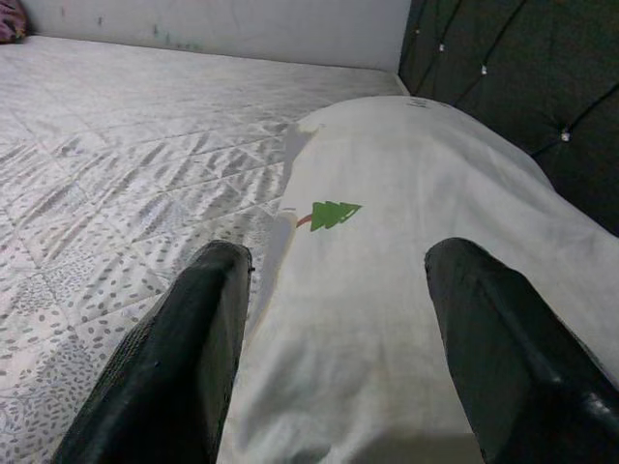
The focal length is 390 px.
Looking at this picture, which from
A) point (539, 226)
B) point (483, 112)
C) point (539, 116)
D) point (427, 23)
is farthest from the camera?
point (427, 23)

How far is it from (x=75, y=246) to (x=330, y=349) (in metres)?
0.38

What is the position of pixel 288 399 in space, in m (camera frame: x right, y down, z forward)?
(-0.013, 0.110, 0.254)

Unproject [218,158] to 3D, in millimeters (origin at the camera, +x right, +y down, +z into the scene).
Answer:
(-164, -127, 707)

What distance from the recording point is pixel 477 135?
43.3 centimetres

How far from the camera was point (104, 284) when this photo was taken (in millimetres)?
431

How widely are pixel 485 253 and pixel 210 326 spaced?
61 millimetres

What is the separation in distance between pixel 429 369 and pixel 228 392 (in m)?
0.20

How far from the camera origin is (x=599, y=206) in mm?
392

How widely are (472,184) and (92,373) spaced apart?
36.9 cm

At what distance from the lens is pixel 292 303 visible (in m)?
0.28

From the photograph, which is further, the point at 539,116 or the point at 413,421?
the point at 539,116

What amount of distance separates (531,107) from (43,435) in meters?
0.63

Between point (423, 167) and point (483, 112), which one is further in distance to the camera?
point (483, 112)

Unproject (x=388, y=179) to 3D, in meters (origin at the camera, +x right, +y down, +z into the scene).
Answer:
(0.072, -0.045, 0.358)

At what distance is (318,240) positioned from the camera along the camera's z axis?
32.0cm

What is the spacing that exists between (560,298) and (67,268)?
0.48m

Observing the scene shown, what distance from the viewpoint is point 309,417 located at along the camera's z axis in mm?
251

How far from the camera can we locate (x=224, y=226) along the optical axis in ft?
1.78

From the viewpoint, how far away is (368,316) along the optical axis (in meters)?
0.26

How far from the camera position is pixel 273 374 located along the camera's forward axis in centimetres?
25.8

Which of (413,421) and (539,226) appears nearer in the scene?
(413,421)

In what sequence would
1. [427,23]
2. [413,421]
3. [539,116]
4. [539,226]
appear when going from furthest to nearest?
[427,23], [539,116], [539,226], [413,421]
